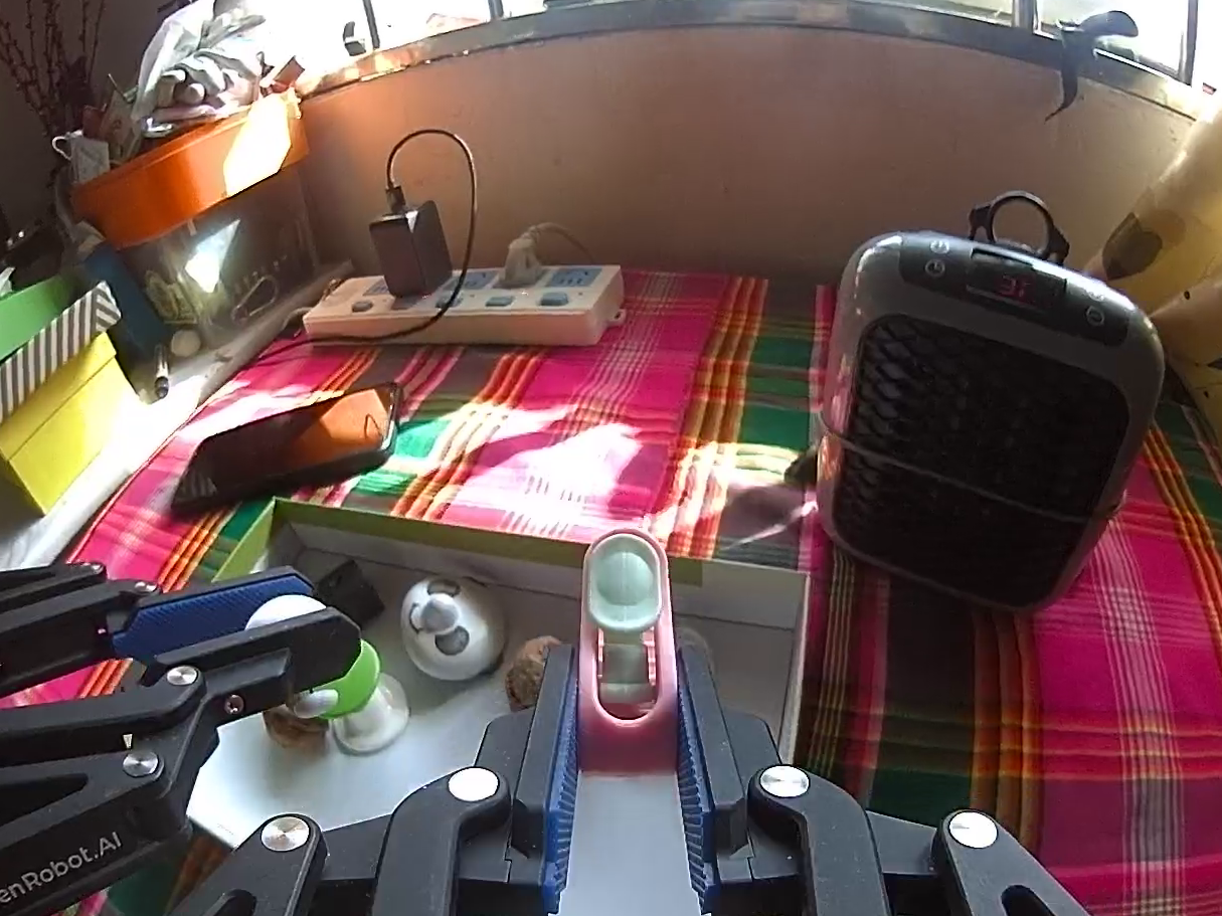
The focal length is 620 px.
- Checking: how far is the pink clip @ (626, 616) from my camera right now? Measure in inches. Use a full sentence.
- The pink clip @ (626, 616) is at a depth of 4.5 inches.
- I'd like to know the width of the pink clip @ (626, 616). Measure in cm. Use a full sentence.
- To fit around the pink clip @ (626, 616), the fingers should spread 1.8 centimetres.
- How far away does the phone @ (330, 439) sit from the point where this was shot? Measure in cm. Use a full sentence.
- The depth of the phone @ (330, 439) is 33.5 centimetres.
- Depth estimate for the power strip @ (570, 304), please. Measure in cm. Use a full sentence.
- The power strip @ (570, 304) appears at a camera distance of 38.1 centimetres.
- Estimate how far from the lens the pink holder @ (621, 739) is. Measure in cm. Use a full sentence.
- In this image, the depth of the pink holder @ (621, 739) is roughly 10.2 centimetres.
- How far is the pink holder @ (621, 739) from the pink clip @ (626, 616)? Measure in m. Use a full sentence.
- The direct distance between the pink holder @ (621, 739) and the pink clip @ (626, 616) works out to 0.024 metres.
